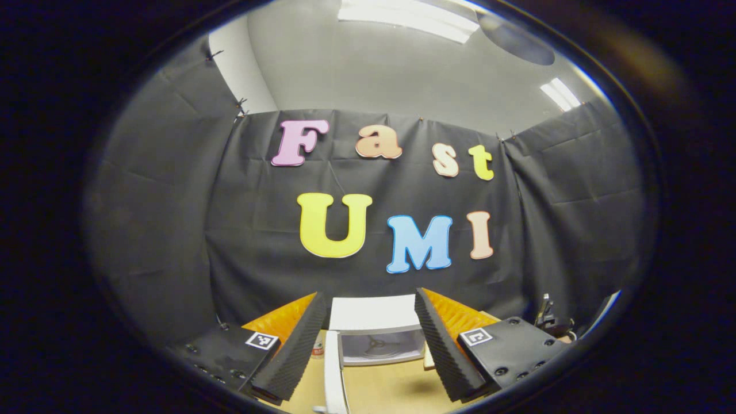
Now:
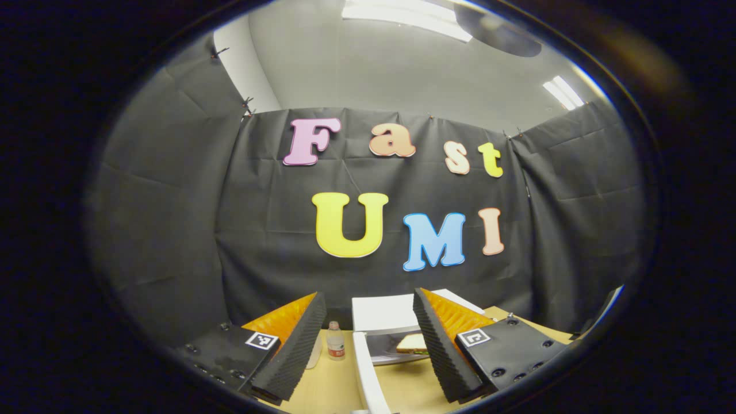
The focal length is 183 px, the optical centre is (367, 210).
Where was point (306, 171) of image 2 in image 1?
[294, 172]
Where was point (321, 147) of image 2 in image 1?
[308, 148]
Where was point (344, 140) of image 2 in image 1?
[331, 141]
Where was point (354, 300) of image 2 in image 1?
[335, 300]
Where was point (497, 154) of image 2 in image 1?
[488, 156]
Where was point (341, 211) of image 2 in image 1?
[324, 211]
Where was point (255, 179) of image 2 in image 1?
[244, 179]
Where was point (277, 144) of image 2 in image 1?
[266, 145]
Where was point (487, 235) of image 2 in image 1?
[476, 239]
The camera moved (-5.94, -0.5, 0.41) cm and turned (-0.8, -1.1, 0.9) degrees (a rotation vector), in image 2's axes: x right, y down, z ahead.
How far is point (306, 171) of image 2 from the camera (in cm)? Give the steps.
Match in image 1: (294, 172)
Lens distortion: too large to triangulate
Depth ≈ 85.6 cm
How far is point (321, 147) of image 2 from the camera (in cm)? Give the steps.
Match in image 1: (308, 148)
Lens distortion: too large to triangulate
Depth ≈ 90.8 cm
